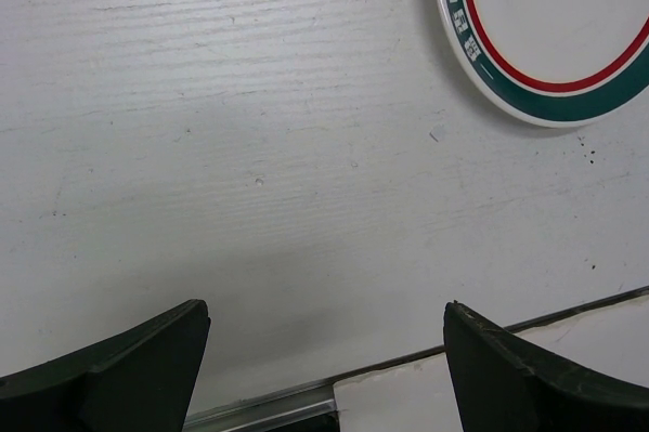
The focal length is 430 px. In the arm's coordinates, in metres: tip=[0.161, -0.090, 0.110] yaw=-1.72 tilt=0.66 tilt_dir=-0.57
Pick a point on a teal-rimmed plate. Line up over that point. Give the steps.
Teal-rimmed plate: pixel (563, 54)
Spot straight below the gripper: (276, 245)
Offset right in the image ≈ 0.174 m
Offset up in the image ≈ 0.106 m
Image right, in the arm's axes = (cos(yaw), sin(yaw)) = (cos(-1.72), sin(-1.72)) = (-0.149, -0.989)
Image up, in the arm's axes = (-sin(yaw), cos(yaw)) = (0.989, -0.149)
Move = offset right × image right + offset up × image up = 0.174 × (-0.149, -0.989) + 0.106 × (0.989, -0.149) = (0.079, -0.188) m
Goal = tip + move = (0.161, -0.090) + (0.079, -0.188) = (0.240, -0.278) m
Distance to move = √(0.079² + (-0.188)²) = 0.204 m
Lined up to begin with (within 0.02 m)? 0.204 ≥ 0.02, so no
